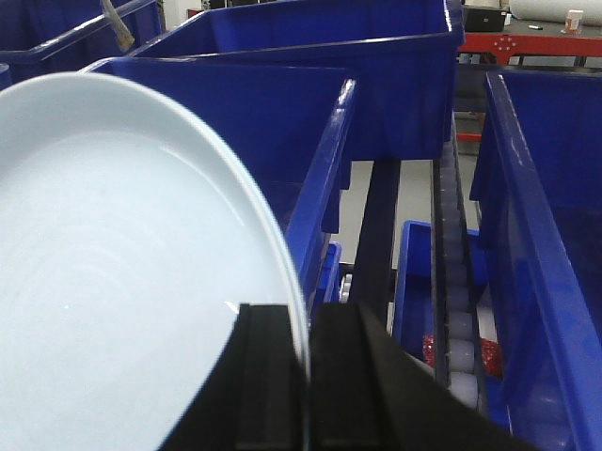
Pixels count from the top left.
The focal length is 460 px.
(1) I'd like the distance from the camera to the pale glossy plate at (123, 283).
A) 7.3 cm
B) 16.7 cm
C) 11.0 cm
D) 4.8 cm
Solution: B
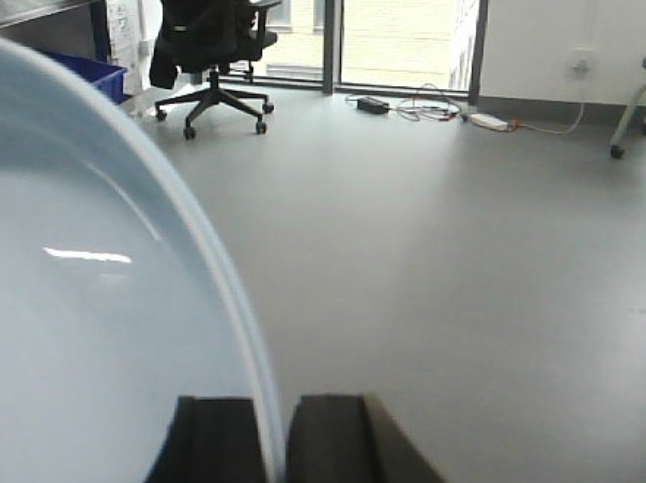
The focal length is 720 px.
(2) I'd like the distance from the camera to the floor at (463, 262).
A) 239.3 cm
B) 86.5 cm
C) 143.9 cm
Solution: A
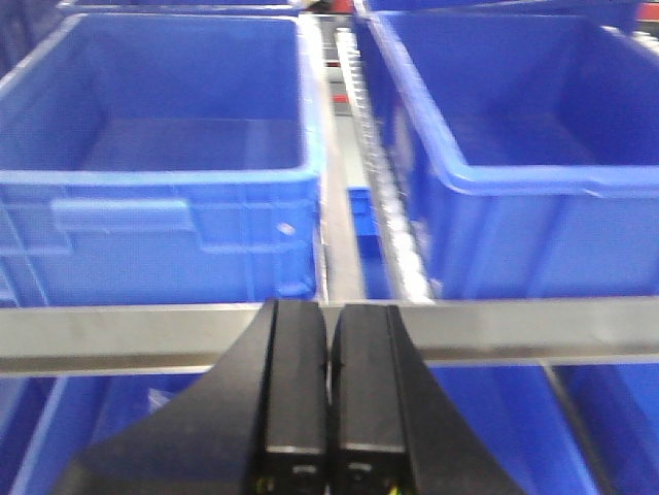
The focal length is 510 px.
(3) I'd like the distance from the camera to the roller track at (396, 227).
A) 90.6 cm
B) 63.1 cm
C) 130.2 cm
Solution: B
